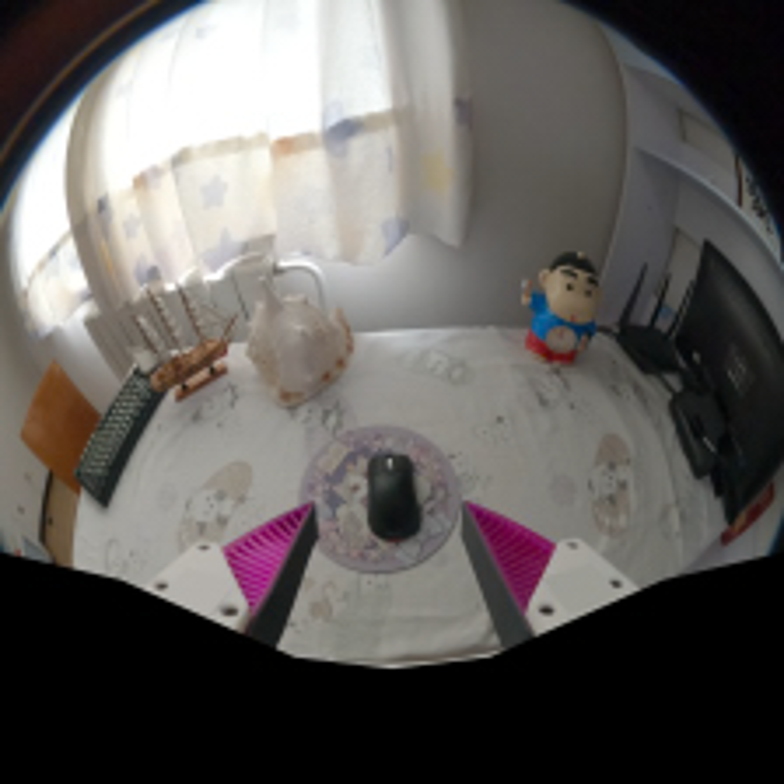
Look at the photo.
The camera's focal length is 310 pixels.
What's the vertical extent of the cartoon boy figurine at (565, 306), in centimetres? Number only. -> 21.7
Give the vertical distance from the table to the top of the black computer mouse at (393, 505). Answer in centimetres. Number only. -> 4.4
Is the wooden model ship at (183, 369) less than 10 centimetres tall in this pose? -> No
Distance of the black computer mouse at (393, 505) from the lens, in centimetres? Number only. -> 35.8
